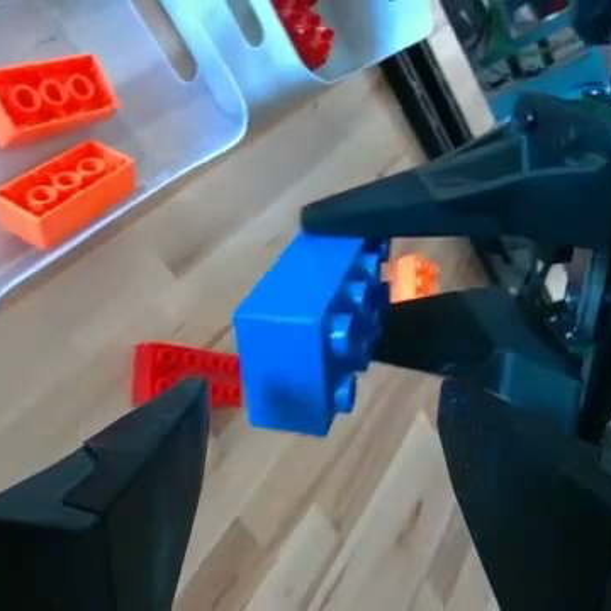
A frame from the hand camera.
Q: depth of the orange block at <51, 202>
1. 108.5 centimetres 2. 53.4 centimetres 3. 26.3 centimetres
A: 3.
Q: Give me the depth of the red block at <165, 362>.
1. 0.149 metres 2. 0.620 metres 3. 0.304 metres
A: 3.
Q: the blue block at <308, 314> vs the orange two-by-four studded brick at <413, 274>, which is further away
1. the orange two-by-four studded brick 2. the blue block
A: 1.
